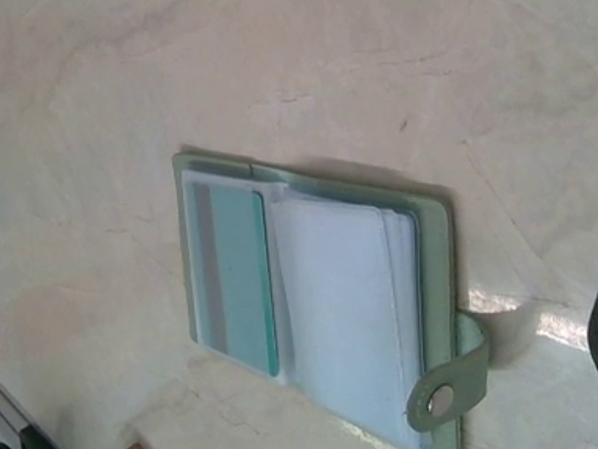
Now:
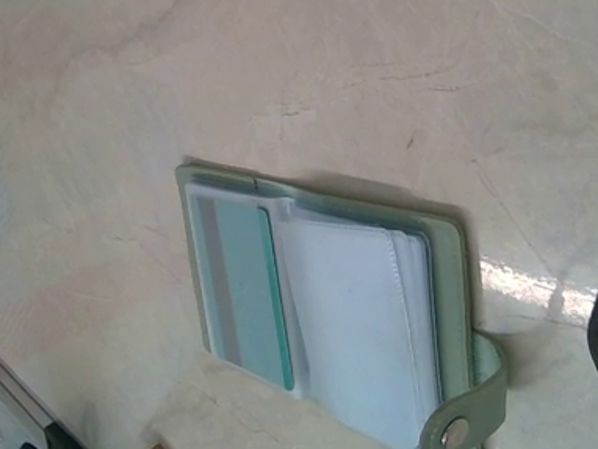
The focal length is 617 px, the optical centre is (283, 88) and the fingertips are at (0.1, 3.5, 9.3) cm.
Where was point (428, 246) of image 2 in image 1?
[417, 225]
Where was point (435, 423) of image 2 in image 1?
[423, 387]
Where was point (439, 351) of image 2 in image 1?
[423, 329]
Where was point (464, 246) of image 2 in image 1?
[451, 226]
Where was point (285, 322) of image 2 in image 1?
[273, 307]
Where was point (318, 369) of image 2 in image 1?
[304, 354]
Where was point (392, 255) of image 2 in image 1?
[382, 234]
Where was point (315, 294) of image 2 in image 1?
[305, 276]
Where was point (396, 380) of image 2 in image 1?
[381, 361]
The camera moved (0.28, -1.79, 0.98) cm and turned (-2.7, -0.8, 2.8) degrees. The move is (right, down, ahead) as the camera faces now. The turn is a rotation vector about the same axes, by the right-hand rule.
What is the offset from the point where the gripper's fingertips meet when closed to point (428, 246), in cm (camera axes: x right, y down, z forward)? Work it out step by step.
Match in image 1: (417, 225)
Lens distortion: small
With the camera's turn undone = (417, 225) rotated by (2.7, 0.8, -2.8) degrees = (431, 188)
Parallax in y = 188 - 246 = -58 px
Pixels from centre = 188 - 88 = 100 px
Depth = (focal length * move down - pixels from centre * move ahead) / parallax = (617 * (-1.79) - 100 * 0.98) / (-58) = (-1104.43 - 98) / (-58) = -1202.43 / (-58) = 20.7 cm
Right of the camera = (x - centre x) * depth / focal length = (428 - 283) * 20.7 / 617 = 4.9 cm
Down from the camera = (y - centre y) * depth / focal length = (246 - 88) * 20.7 / 617 = 5.3 cm
Offset = (right, down, depth) - fingertips = (4.9, 5.3, 20.7) - (0.1, 3.5, 9.3) = (4.8, 1.8, 11.4) cm
If I closed now, would that point be between the fingertips? no
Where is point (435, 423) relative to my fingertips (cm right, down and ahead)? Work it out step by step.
Match in image 1: (423, 387)
Lens distortion: small
With the camera's turn undone = (423, 387) rotated by (2.7, 0.8, -2.8) degrees = (443, 346)
Parallax in y = 346 - 423 = -77 px
Pixels from centre = 346 - 88 = 258 px
Depth = (focal length * move down - pixels from centre * move ahead) / parallax = (617 * (-1.79) - 258 * 0.98) / (-77) = (-1104.43 - 252.84) / (-77) = -1357.27 / (-77) = 17.6 cm
Right of the camera = (x - centre x) * depth / focal length = (435 - 283) * 17.6 / 617 = 4.3 cm
Down from the camera = (y - centre y) * depth / focal length = (423 - 88) * 17.6 / 617 = 9.6 cm
Offset = (right, down, depth) - fingertips = (4.3, 9.6, 17.6) - (0.1, 3.5, 9.3) = (4.2, 6.1, 8.3) cm
If I closed now, would that point be between the fingertips? no
